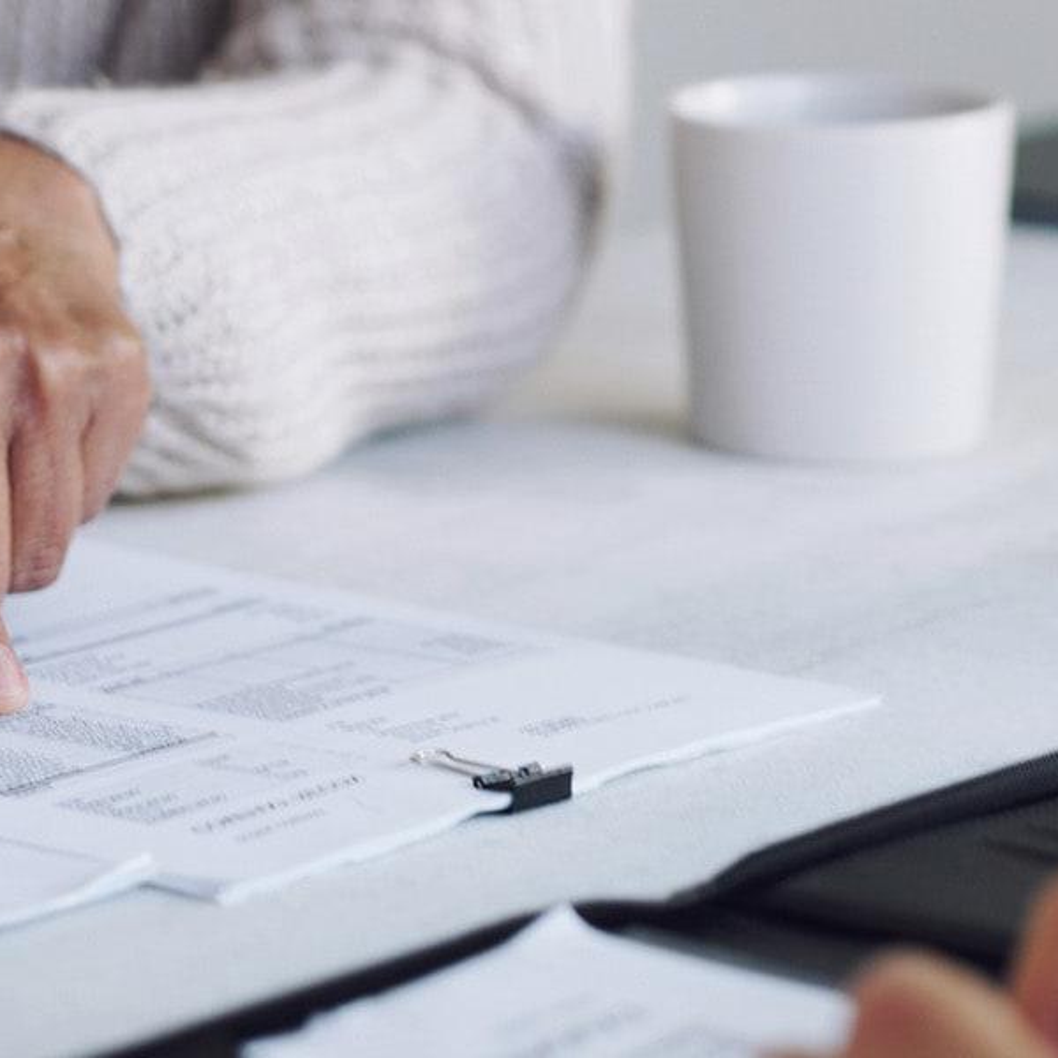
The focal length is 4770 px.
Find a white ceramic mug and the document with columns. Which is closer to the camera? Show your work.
White ceramic mug: at (841, 261), depth ≈ 115.1 cm
Document with columns: at (111, 706), depth ≈ 95.9 cm
Compare the depths: 95.9 < 115.1
Answer: document with columns
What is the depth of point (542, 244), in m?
1.256
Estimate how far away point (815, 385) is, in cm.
116.6
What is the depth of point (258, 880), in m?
0.854
